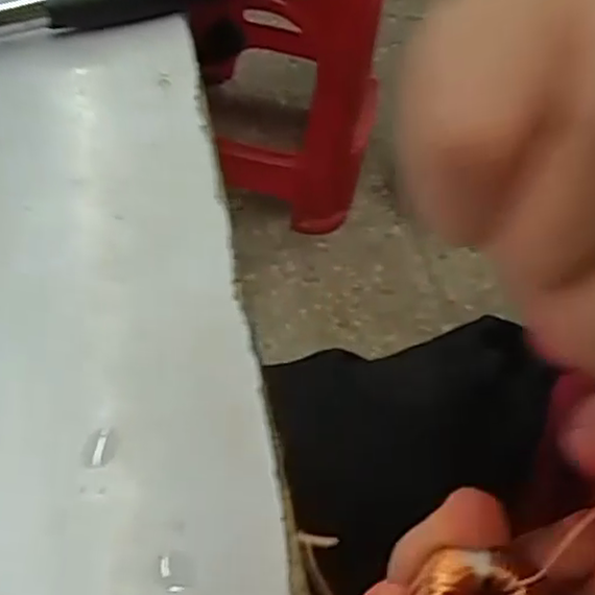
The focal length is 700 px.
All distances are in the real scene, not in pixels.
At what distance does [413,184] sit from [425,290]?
252 millimetres

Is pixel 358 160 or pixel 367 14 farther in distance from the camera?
pixel 358 160

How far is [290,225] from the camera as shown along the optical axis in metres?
1.216

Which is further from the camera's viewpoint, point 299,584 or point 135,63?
point 135,63

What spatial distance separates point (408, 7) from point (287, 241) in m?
0.699

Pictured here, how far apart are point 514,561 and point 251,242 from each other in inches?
42.01

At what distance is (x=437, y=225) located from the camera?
4.241 feet

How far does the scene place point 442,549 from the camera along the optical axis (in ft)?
0.427

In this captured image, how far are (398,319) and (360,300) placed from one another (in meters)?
0.071

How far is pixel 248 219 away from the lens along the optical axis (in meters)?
1.216

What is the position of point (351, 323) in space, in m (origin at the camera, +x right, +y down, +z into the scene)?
(0.084, 0.041, 1.119)

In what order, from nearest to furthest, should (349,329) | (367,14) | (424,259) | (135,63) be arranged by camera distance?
(135,63) → (367,14) → (349,329) → (424,259)

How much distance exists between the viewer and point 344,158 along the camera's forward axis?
1.151 m

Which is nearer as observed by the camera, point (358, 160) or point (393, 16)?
point (358, 160)

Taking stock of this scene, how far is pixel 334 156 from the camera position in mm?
1140

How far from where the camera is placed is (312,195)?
1169 mm

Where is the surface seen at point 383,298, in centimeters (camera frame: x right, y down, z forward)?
(14.1, 0.2, 117.8)

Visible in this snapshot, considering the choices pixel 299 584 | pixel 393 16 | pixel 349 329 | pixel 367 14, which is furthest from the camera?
pixel 393 16

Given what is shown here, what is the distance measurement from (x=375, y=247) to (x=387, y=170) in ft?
0.636

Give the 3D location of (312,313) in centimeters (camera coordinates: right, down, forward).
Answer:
(2.4, 2.6, 113.4)

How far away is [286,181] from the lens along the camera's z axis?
1138 mm

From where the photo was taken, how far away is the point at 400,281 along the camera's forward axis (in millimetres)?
1201

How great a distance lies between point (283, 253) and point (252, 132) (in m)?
0.355
